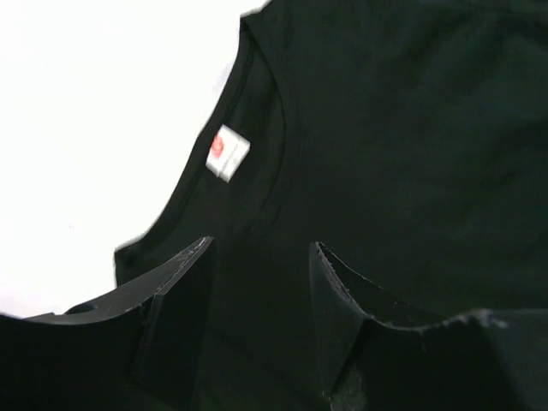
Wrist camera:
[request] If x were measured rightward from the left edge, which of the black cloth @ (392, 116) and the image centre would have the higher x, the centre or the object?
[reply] the object
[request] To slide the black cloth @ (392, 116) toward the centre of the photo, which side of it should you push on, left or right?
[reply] right
